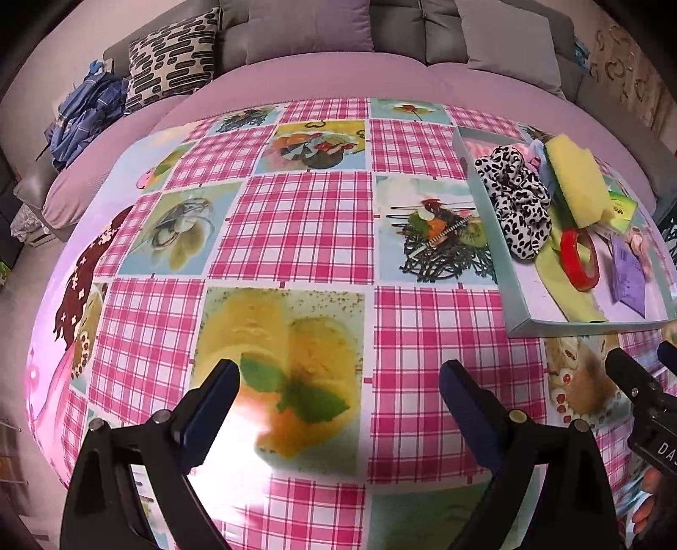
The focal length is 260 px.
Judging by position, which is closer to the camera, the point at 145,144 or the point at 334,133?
the point at 334,133

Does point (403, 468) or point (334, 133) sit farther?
point (334, 133)

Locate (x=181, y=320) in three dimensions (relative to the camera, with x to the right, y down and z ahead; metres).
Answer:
(-0.117, 0.022, 0.169)

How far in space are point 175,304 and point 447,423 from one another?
8.12 inches

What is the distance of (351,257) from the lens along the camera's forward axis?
184 millimetres

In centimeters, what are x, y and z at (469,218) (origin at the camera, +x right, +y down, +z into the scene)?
(11.4, -6.3, 19.7)

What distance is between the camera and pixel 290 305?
169 millimetres

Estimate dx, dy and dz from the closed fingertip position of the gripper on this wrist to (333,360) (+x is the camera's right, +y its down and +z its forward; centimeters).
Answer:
(-0.2, 0.6, 2.1)

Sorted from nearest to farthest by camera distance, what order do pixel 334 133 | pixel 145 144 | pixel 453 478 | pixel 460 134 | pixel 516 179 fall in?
pixel 453 478 → pixel 516 179 → pixel 460 134 → pixel 334 133 → pixel 145 144

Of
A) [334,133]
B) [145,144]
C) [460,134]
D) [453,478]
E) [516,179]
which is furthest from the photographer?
[145,144]

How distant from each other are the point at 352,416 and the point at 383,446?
2.5 centimetres

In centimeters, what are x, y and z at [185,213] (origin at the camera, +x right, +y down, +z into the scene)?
(-15.4, -8.0, 22.3)

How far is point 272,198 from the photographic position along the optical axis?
0.220 metres

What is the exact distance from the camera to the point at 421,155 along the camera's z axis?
24.2cm

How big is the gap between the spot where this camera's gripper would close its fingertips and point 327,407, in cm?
3.3

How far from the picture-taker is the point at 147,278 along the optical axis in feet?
0.613

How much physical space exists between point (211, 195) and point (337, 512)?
286mm

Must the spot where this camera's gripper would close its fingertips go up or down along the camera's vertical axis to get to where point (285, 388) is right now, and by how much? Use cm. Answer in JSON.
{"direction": "down", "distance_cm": 2.3}

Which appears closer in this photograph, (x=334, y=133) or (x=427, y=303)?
(x=427, y=303)

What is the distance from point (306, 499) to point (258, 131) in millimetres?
391

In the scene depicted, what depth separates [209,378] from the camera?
8.9 cm

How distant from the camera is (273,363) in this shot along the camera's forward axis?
15.2 centimetres

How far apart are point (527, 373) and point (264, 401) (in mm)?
173

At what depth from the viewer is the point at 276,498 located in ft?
0.366

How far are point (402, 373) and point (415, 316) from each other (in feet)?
0.124

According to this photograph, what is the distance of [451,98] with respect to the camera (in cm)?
37.3

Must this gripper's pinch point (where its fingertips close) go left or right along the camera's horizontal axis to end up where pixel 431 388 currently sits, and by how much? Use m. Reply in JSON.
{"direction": "right", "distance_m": 0.056}
